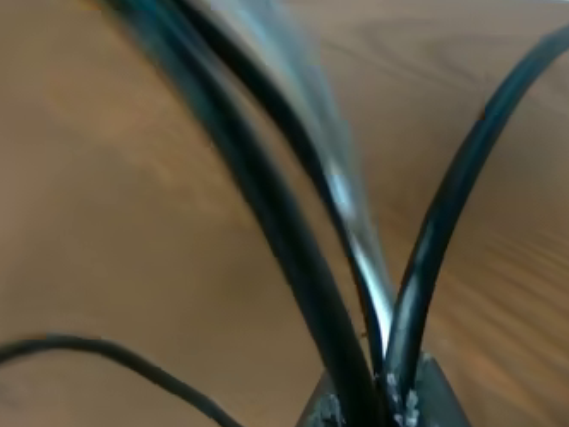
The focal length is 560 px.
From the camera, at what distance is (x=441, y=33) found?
50.3cm

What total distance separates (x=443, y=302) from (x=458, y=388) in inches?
2.10

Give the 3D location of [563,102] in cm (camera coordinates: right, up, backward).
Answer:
(20.7, 8.3, -38.6)

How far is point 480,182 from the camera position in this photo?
36.6 centimetres

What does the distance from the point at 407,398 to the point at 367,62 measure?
0.47 metres

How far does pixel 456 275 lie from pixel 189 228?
0.708 feet

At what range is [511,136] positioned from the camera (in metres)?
0.38

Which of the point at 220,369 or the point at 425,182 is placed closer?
the point at 220,369

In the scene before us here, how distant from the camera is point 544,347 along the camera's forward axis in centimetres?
27.6

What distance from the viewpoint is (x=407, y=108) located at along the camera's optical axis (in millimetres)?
448

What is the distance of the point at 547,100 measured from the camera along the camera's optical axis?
1.289ft

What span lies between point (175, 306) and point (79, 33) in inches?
22.14

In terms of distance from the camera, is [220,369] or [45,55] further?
[45,55]

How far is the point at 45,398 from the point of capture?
38.9 cm

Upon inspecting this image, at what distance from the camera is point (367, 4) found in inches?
23.15

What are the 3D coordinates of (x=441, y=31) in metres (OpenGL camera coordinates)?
(0.148, 0.171, -0.505)

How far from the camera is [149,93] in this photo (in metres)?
0.63

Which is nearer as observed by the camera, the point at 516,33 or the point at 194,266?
the point at 194,266

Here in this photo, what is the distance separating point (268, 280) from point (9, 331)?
207 millimetres

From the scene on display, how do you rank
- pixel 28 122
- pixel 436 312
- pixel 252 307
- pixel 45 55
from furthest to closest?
1. pixel 45 55
2. pixel 28 122
3. pixel 252 307
4. pixel 436 312

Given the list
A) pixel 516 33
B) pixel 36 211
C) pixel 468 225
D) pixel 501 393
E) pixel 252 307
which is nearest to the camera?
pixel 501 393

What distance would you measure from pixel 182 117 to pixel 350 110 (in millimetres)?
180

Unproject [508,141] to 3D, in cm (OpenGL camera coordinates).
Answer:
(16.1, 5.2, -38.1)
